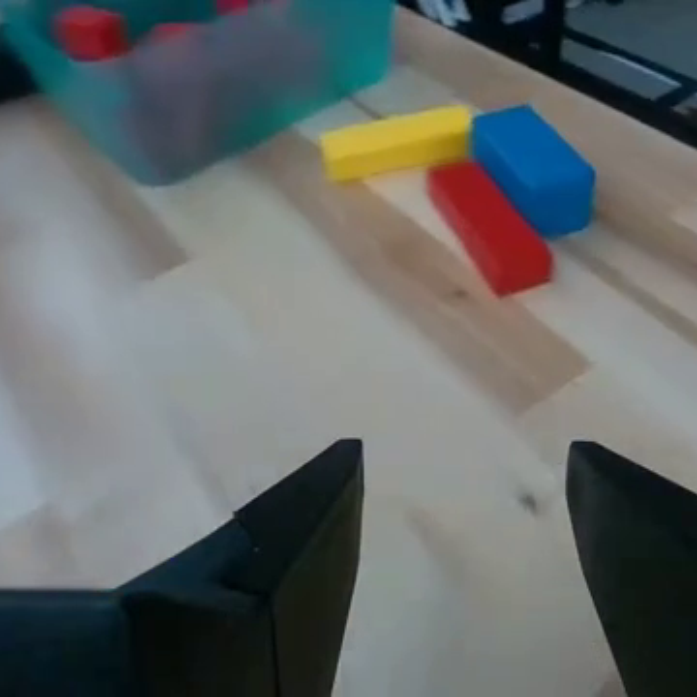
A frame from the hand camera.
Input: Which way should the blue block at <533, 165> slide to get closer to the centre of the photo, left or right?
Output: Left.
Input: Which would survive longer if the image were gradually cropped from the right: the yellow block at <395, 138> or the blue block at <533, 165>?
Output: The yellow block.
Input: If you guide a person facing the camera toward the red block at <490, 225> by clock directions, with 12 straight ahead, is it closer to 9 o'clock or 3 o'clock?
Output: 9 o'clock.
